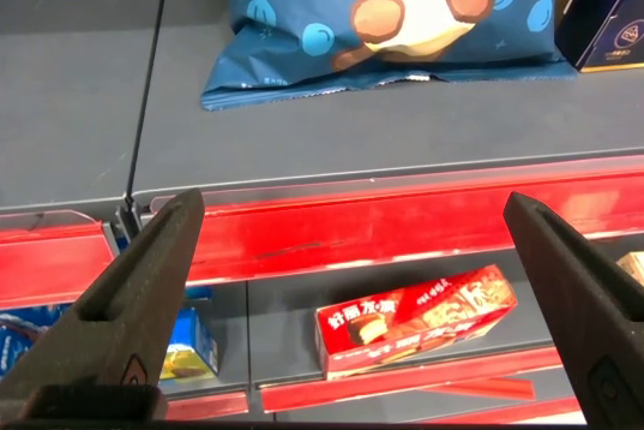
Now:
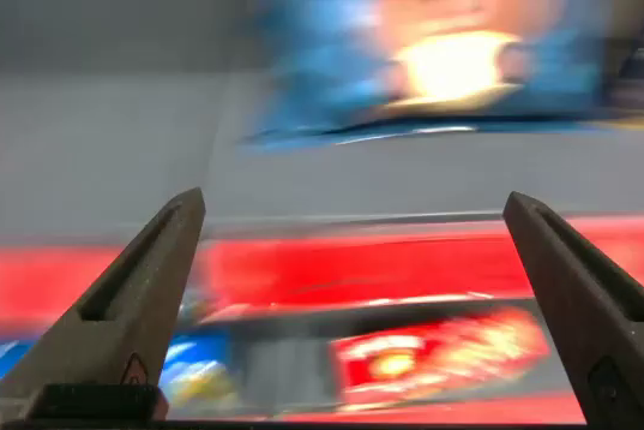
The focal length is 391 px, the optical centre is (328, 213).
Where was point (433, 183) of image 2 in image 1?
[394, 135]
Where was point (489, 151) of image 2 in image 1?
[452, 101]
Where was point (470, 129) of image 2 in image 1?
[428, 77]
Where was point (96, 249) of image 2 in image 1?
[29, 226]
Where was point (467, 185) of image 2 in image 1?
[429, 136]
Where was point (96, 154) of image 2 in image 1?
[23, 123]
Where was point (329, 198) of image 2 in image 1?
[284, 157]
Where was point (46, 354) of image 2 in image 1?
on the gripper
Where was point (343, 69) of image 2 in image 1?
[290, 13]
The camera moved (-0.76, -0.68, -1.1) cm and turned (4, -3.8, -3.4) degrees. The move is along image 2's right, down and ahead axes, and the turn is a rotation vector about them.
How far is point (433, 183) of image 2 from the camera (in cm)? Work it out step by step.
Match in image 1: (394, 135)
Lens distortion: small
Without the rotation = (394, 135) rotated by (-4, 3.8, 3.4) degrees = (424, 167)
Shift in y = 167 - 183 = -16 px
Pixels from centre = 167 - 213 = -46 px
Depth = (focal length * move down - pixels from centre * move ahead) / shift = (391 * (-0.68) - (-46) * (-1.1)) / (-16) = (-265.88 - 50.6) / (-16) = -316.48 / (-16) = 19.8 cm
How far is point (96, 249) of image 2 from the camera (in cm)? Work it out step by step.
Match in image 1: (29, 226)
Lens distortion: small
Without the rotation = (29, 226) rotated by (-4, 3.8, 3.4) degrees = (66, 236)
Shift in x = 66 - 96 = -30 px
Pixels from centre = 66 - 328 = -262 px
Depth = (focal length * move right - pixels from centre * move ahead) / shift = (391 * (-0.76) - (-262) * (-1.1)) / (-30) = (-297.16 - 288.2) / (-30) = -585.36 / (-30) = 19.5 cm
